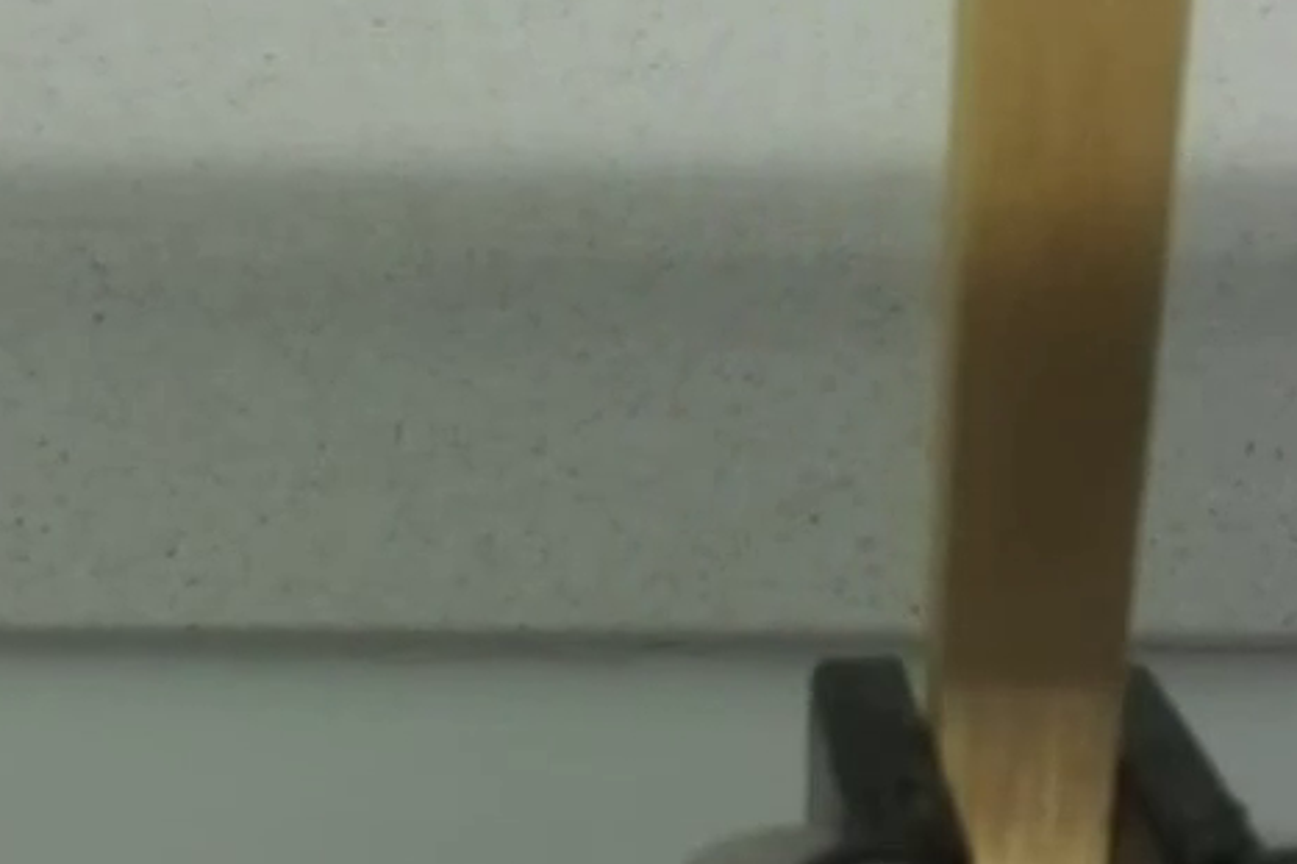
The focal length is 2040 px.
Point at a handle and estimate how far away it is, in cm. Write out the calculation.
Position in the image: (1078, 31)
Edges: (946, 287), (1162, 300)
Apparent span = √((1162 − 946)² + (300 − 287)²) = 216 px
Physical span ≈ 1.4 cm
Distance from the camera = focal length × physical span ÷ apparent span = 2040 × 1.4 ÷ 216 = 13.2 cm
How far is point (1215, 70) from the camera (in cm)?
42.3
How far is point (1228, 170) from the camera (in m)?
0.461
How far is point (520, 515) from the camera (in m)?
0.496
